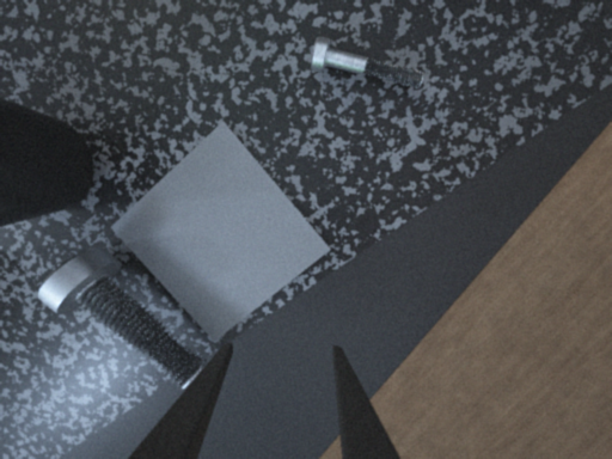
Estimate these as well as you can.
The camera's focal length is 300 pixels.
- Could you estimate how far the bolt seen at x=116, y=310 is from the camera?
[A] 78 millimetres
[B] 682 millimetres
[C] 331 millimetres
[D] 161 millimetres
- D
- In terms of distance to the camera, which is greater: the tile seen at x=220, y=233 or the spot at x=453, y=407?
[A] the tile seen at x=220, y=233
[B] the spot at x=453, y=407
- B
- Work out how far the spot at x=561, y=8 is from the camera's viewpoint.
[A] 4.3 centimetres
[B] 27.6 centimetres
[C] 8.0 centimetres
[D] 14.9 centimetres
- D
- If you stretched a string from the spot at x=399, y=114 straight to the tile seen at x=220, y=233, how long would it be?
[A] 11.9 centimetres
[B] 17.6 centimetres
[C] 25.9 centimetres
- A
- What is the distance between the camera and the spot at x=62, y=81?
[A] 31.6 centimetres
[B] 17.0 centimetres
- B
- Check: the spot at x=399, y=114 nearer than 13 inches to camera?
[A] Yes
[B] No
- A
